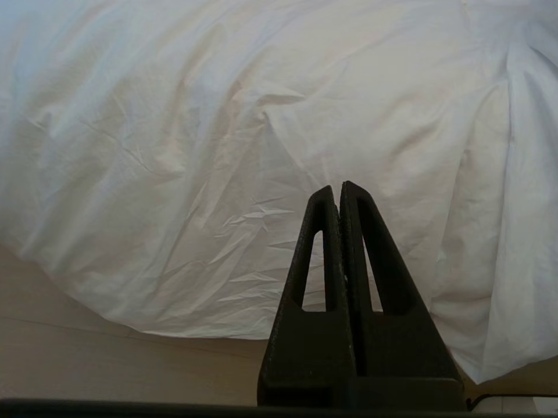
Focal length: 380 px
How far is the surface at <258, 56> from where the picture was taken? From the lens, the surface at <258, 56> is about 45.9 cm away.
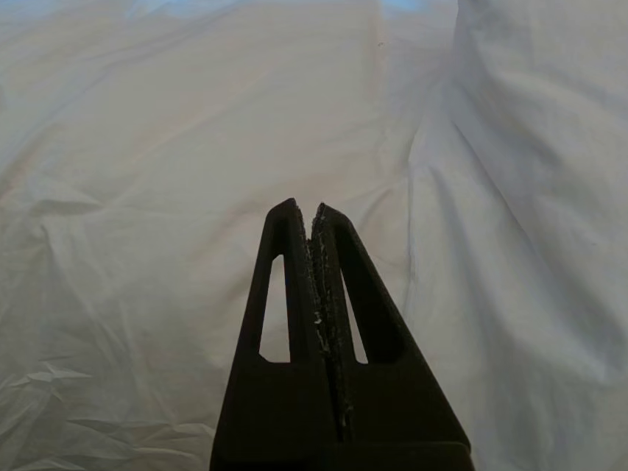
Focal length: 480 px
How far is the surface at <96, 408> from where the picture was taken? From the lens, the surface at <96, 408> is about 35.9 cm away.
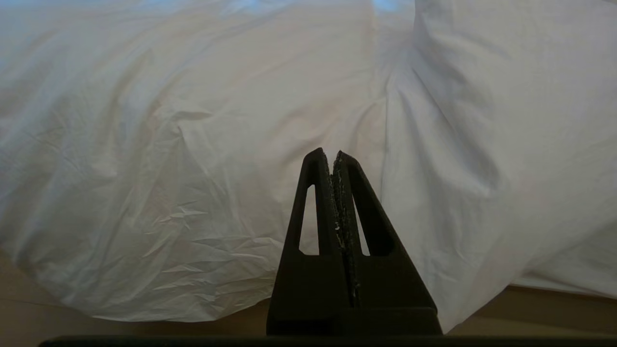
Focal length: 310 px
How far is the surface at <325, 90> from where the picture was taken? From the lens, the surface at <325, 90> is about 41.1 cm away.
